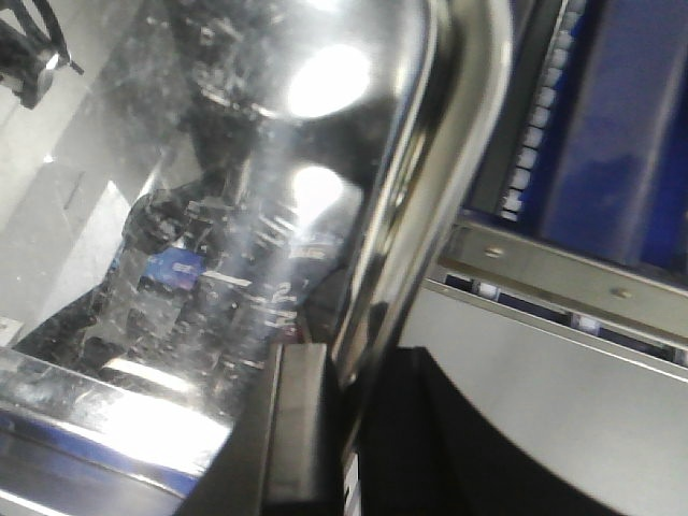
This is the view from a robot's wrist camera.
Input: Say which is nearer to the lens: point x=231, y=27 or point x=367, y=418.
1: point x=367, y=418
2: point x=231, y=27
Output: 1
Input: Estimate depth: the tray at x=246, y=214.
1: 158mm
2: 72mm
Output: 1
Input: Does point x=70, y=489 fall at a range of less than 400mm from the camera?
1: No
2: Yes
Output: 2
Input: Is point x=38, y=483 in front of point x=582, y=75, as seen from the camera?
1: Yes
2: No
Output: 1
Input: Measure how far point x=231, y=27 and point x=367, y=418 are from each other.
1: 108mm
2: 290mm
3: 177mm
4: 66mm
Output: 1
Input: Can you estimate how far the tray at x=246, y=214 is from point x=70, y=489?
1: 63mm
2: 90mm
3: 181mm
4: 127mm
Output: 4
